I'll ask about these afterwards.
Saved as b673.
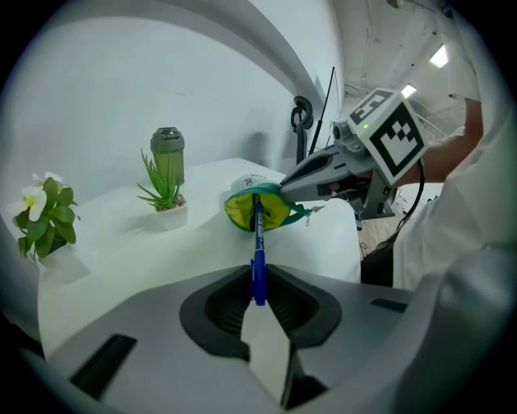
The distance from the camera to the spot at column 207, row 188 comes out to 32.1 centimetres.
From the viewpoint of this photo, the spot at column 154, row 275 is 11.8 centimetres away.
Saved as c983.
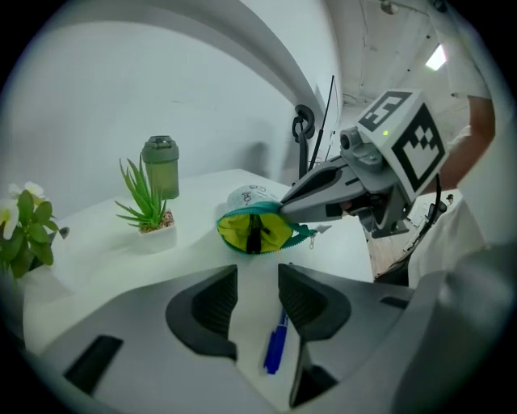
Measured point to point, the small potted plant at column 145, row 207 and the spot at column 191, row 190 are 23.9 centimetres apart.
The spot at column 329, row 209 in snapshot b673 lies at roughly 33.9 centimetres from the camera.
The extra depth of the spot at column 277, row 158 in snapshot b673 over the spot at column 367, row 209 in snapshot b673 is 108.7 centimetres.
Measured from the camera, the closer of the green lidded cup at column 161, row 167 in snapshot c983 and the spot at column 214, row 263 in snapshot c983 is the spot at column 214, row 263 in snapshot c983.
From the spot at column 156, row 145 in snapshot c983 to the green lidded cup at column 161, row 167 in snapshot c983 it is 4.7 centimetres.
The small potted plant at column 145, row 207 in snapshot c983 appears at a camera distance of 11.6 centimetres.
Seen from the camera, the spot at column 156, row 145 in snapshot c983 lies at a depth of 19.5 centimetres.
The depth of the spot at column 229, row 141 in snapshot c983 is 60.3 centimetres.
